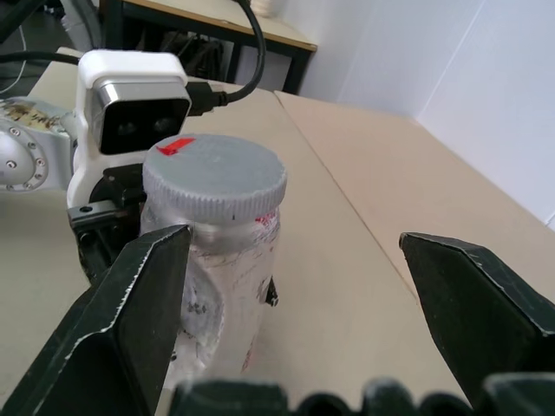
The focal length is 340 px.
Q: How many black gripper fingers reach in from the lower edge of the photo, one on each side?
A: Two
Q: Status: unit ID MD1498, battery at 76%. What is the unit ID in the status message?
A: MD1498
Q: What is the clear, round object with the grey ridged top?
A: A plastic jar or bottle
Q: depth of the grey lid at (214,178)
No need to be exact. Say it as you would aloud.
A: twelve centimetres
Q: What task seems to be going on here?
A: A robot gripper seems to be reaching for a jar on a table, with another robot arm close behind it.
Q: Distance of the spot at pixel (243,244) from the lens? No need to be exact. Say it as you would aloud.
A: twelve centimetres
